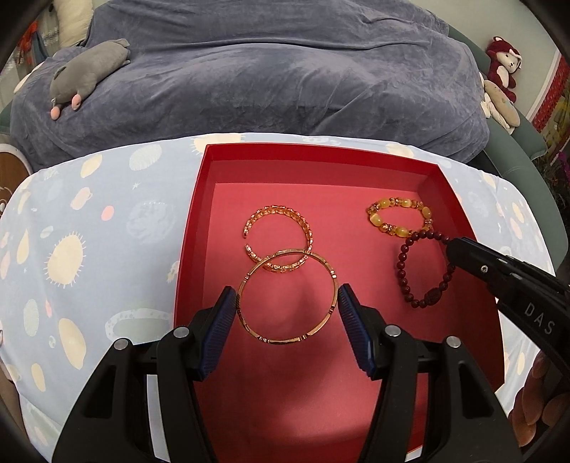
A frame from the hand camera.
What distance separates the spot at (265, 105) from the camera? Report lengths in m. 0.566m
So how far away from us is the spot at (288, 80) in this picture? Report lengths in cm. 53.1cm
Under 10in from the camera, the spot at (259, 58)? nope
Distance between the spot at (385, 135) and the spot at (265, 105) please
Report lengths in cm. 44.0cm
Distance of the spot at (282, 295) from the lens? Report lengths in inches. 6.3in
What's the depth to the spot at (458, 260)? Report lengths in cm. 11.8cm
